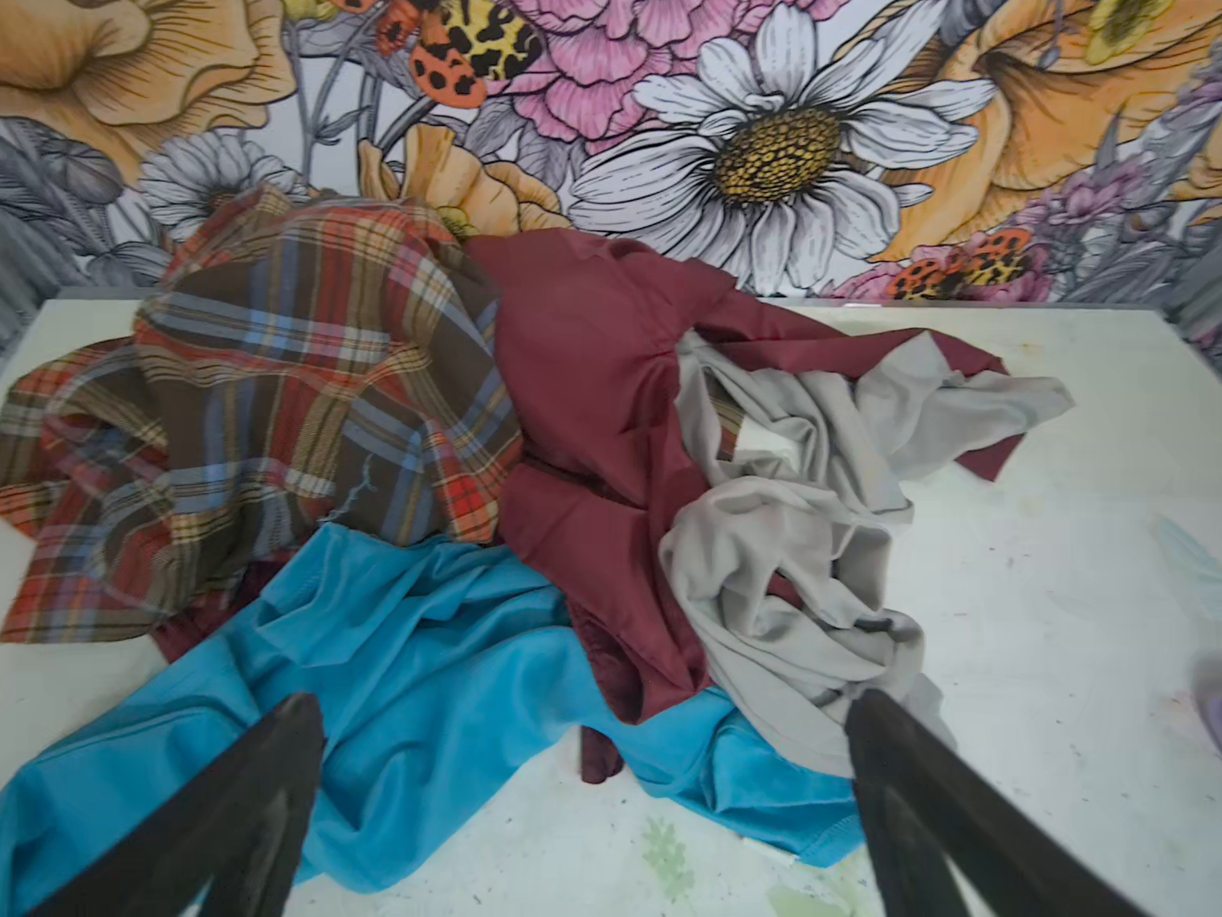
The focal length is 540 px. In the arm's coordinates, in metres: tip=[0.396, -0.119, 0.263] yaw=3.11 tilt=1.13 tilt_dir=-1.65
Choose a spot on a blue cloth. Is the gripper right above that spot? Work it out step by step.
Blue cloth: pixel (427, 637)
Going straight down, the gripper lands at: (535, 822)
Error right in the picture ≈ -0.062 m
Error up in the picture ≈ 0.074 m
Picture right, in the arm's axes = (cos(yaw), sin(yaw)) = (cos(3.11), sin(3.11)) = (-1.000, 0.032)
Picture up, in the arm's axes = (-sin(yaw), cos(yaw)) = (-0.032, -1.000)
Move = error right * picture right + error up * picture up = -0.062 * (-1.000, 0.032) + 0.074 * (-0.032, -1.000) = (0.060, -0.076) m
Goal = tip + move = (0.396, -0.119) + (0.060, -0.076) = (0.456, -0.195) m
Length of the move = sqrt(0.060^2 + (-0.076)^2) = 0.097 m
Lined up (within 0.02 m)? 0.097 >= 0.02, so no
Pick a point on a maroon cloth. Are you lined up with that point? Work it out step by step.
Maroon cloth: pixel (599, 303)
Going straight down, the gripper lands at: (535, 822)
Error right in the picture ≈ 0.028 m
Error up in the picture ≈ 0.269 m
Picture right, in the arm's axes = (cos(yaw), sin(yaw)) = (cos(3.11), sin(3.11)) = (-1.000, 0.032)
Picture up, in the arm's axes = (-sin(yaw), cos(yaw)) = (-0.032, -1.000)
Move = error right * picture right + error up * picture up = 0.028 * (-1.000, 0.032) + 0.269 * (-0.032, -1.000) = (-0.037, -0.268) m
Goal = tip + move = (0.396, -0.119) + (-0.037, -0.268) = (0.359, -0.387) m
Length of the move = sqrt((-0.037)^2 + (-0.268)^2) = 0.271 m
Lined up (within 0.02 m)? 0.271 >= 0.02, so no
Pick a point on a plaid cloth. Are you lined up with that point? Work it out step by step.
Plaid cloth: pixel (299, 397)
Going straight down, the gripper lands at: (535, 822)
Error right in the picture ≈ -0.135 m
Error up in the picture ≈ 0.167 m
Picture right, in the arm's axes = (cos(yaw), sin(yaw)) = (cos(3.11), sin(3.11)) = (-1.000, 0.032)
Picture up, in the arm's axes = (-sin(yaw), cos(yaw)) = (-0.032, -1.000)
Move = error right * picture right + error up * picture up = -0.135 * (-1.000, 0.032) + 0.167 * (-0.032, -1.000) = (0.130, -0.171) m
Goal = tip + move = (0.396, -0.119) + (0.130, -0.171) = (0.526, -0.290) m
Length of the move = sqrt(0.130^2 + (-0.171)^2) = 0.215 m
Lined up (within 0.02 m)? 0.215 >= 0.02, so no
